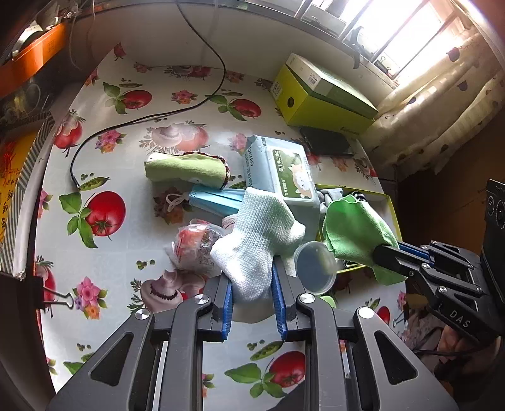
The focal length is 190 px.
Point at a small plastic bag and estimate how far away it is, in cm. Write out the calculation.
Position in the image: (196, 247)
Edge pixels: (190, 271), (202, 220)
Apparent size = √((202 - 190)² + (271 - 220)²) = 52 px
Physical size ≈ 6.6 cm
Distance from the camera = focal length · physical size / apparent size = 190 · 6.6 / 52 = 24.1 cm
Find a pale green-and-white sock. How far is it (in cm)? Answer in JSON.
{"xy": [256, 240], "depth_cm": 10.5}
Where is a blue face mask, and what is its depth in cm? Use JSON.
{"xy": [215, 199], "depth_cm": 24.7}
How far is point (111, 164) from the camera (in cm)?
24.3
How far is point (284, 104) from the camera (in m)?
0.410
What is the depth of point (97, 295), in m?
0.176
